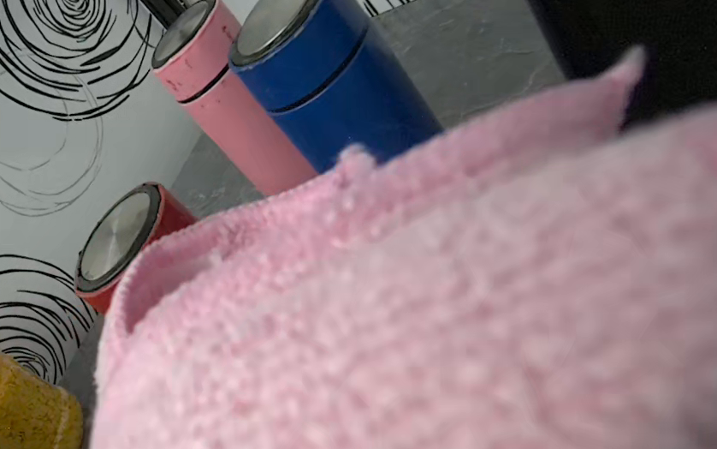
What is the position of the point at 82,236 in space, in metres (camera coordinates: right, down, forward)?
(-0.385, 0.013, 0.746)

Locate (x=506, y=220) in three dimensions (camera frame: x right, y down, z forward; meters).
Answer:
(0.012, 0.000, 0.056)

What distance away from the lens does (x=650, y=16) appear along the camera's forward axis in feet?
0.834

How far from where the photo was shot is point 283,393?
4.8 cm

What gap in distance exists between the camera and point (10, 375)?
0.499 m

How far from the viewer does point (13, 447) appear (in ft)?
1.557

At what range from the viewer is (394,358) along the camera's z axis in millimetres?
49

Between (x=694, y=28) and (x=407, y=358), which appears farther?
(x=694, y=28)

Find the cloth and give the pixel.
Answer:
(481, 429)

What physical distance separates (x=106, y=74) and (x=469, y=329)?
0.847 metres

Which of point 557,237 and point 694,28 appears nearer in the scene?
point 557,237

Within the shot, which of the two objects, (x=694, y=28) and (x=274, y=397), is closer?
(x=274, y=397)

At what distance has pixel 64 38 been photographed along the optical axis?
737mm

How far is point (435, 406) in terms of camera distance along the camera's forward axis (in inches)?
1.90

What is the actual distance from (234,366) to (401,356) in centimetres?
1.4

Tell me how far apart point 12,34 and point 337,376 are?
2.673 feet

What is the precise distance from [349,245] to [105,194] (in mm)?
804

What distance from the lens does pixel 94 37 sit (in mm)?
773
